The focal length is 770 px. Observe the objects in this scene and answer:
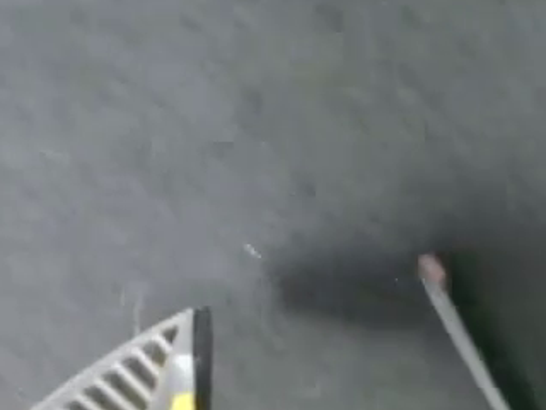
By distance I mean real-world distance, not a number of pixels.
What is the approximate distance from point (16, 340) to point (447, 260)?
0.097m

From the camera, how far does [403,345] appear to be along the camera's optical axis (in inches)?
5.19

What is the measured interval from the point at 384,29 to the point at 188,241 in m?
0.052

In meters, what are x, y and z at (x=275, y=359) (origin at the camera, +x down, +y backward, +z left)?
(0.029, -0.144, 0.000)

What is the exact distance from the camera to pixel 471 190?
10.8 cm

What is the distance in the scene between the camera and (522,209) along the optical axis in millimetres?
108

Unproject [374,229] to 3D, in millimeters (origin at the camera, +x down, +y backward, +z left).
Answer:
(4, -117, -15)

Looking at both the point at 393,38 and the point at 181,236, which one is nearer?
the point at 393,38

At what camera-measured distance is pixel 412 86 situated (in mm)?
101

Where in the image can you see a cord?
[483,378]

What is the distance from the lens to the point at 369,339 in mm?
133

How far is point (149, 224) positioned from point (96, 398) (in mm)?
35

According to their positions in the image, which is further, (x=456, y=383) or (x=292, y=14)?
(x=456, y=383)

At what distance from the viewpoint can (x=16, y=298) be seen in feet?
0.510

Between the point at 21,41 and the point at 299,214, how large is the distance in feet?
0.161

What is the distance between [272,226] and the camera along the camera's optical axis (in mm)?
123

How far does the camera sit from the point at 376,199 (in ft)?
0.373
